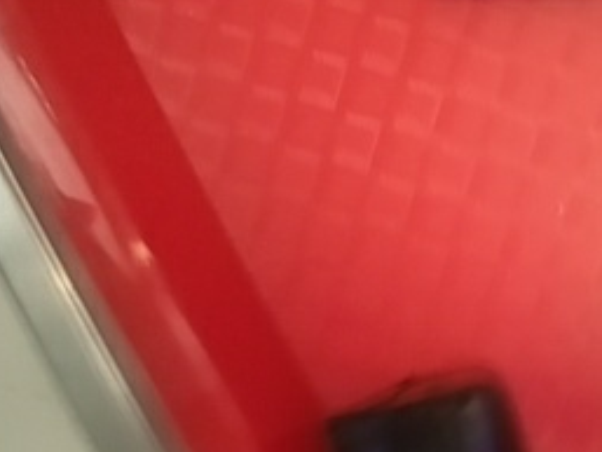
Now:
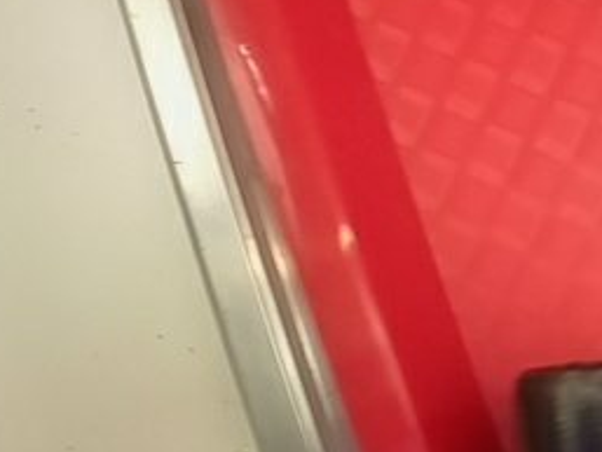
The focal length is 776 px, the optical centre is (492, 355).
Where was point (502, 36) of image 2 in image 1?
[283, 57]
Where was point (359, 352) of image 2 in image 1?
[187, 392]
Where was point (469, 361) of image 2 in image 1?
[302, 379]
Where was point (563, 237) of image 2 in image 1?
[373, 248]
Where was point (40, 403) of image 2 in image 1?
out of view
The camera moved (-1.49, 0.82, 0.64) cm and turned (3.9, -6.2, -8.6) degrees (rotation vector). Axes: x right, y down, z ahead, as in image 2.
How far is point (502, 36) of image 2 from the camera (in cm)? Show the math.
Match in image 1: (283, 57)
Lens distortion: small
With the camera's turn undone = (283, 57) rotated by (-3.9, 6.2, 8.6) degrees = (415, 101)
Parallax in x = 415 - 502 = -87 px
Pixels from centre = 415 - 492 = -77 px
Depth = (focal length · move right - pixels from centre · move ahead) / parallax = (776 · (-1.49) - (-77) · 0.64) / (-87) = (-1156.24 - (-49.28)) / (-87) = -1106.96 / (-87) = 12.7 cm
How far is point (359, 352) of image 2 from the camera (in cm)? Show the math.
Match in image 1: (187, 392)
Lens distortion: small
With the camera's turn undone = (187, 392) rotated by (-3.9, 6.2, 8.6) degrees = (273, 404)
Parallax in x = 273 - 359 = -86 px
Pixels from centre = 273 - 492 = -219 px
Depth = (focal length · move right - pixels from centre · move ahead) / parallax = (776 · (-1.49) - (-219) · 0.64) / (-86) = (-1156.24 - (-140.16)) / (-86) = -1016.08 / (-86) = 11.8 cm
